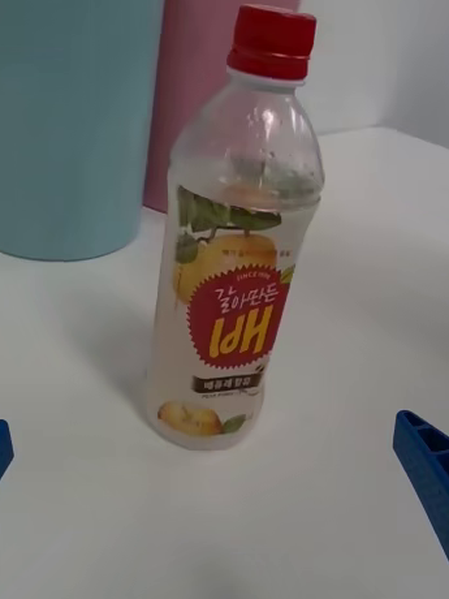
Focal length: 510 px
[request] Next: the pink bin at (210,63) or the light blue bin at (47,90), which is closer to the camera?
[reply] The light blue bin
[request] Determine whether the spot at pixel (385,341) or the spot at pixel (270,173) is closer to the camera.
[reply] The spot at pixel (270,173)
[request] Could you tell me how far apart the pink bin at (210,63) and the light blue bin at (47,90) really are? Round it.
[reply] 16 cm
[request] Length of the straight line joining the spot at pixel (50,237) and the spot at pixel (385,341)? Round it.
[reply] 27 cm
[request] How far into the scene is the spot at pixel (346,293), counting from the camera? Round it.
[reply] 44 cm
[request] How far from the spot at pixel (346,293) is the spot at pixel (125,37)? Round it.
[reply] 27 cm
